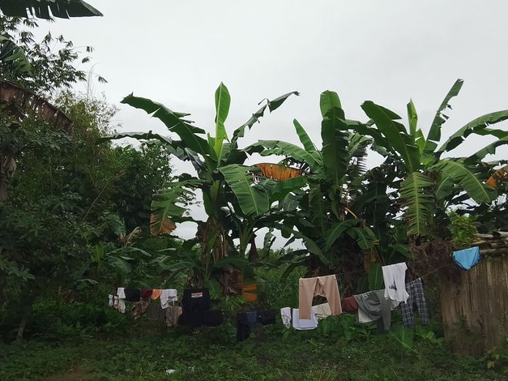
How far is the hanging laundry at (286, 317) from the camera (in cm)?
773.8
